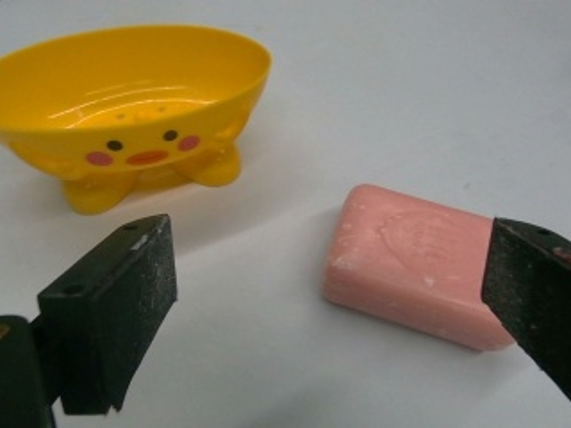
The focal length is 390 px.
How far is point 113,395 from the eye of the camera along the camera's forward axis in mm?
65

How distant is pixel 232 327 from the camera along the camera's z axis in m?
0.156

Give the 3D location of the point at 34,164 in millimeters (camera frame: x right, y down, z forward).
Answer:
(-99, -19, 153)

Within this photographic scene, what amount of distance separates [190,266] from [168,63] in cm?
10.4

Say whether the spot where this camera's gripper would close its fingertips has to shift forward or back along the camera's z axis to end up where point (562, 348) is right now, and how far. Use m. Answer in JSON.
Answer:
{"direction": "back", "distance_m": 0.044}

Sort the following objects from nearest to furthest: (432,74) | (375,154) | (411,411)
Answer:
(411,411) < (375,154) < (432,74)

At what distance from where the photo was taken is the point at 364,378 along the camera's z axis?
146 mm

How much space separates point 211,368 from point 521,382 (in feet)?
0.394

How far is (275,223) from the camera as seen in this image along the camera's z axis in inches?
7.44

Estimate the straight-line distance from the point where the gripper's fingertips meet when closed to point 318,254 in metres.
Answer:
0.069

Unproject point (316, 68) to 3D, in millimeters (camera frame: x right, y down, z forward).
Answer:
(22, -104, 275)

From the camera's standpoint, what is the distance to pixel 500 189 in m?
0.212

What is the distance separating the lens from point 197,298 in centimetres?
16.3

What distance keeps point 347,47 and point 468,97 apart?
3.85 inches

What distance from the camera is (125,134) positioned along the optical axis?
0.472 feet

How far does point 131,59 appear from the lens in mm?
191

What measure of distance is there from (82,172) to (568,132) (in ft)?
0.929

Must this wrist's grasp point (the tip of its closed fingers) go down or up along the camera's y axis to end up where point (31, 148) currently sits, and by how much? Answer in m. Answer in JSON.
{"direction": "up", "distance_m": 0.031}

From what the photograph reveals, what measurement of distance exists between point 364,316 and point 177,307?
7.8 centimetres

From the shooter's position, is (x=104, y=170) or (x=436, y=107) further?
(x=436, y=107)

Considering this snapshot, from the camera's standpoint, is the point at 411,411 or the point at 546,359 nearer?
the point at 546,359

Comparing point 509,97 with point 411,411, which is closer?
point 411,411

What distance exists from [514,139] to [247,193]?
0.172 metres

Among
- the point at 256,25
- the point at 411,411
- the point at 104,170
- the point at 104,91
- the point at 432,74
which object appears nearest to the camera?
the point at 411,411

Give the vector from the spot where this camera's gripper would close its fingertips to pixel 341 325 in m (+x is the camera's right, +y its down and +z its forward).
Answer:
(0.011, 0.039, 0.046)

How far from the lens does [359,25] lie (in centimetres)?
31.9

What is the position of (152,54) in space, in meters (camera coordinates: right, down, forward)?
(-0.066, -0.080, 0.193)
